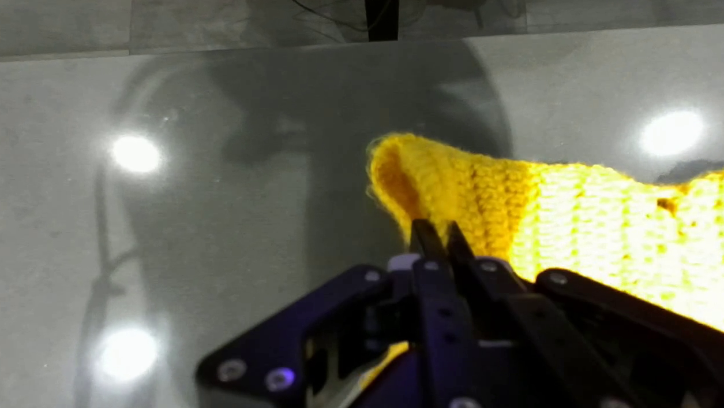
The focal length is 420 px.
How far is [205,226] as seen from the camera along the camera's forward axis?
28.3 centimetres

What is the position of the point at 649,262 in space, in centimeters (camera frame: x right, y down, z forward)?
(14.5, 2.9, 21.3)

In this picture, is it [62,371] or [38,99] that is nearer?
[62,371]

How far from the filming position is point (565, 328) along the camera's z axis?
9.3 centimetres

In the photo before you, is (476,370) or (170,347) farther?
(170,347)

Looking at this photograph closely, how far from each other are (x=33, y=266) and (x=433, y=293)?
303 millimetres

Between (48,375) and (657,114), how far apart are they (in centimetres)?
42.7

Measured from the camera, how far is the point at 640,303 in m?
0.110

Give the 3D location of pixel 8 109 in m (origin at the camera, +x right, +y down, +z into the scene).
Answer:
(-0.254, -0.068, 0.305)

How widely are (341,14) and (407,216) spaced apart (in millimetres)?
1144

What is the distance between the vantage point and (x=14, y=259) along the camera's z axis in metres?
0.290

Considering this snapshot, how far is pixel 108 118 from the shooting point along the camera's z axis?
0.298m

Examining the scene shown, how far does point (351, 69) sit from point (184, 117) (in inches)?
4.75

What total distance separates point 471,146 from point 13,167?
12.49 inches

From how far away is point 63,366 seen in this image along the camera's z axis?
278 millimetres

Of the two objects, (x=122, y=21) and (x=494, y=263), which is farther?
(x=122, y=21)

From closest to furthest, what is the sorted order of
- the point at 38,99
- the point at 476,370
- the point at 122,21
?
1. the point at 476,370
2. the point at 38,99
3. the point at 122,21

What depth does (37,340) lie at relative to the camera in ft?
0.922

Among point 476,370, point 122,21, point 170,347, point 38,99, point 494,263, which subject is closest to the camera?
point 476,370

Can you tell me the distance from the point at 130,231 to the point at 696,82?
38.1 centimetres

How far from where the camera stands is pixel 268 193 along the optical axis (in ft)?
0.928

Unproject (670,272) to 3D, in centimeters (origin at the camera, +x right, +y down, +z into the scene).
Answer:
(15.5, 3.4, 21.3)

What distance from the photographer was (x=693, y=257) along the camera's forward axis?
0.699 feet
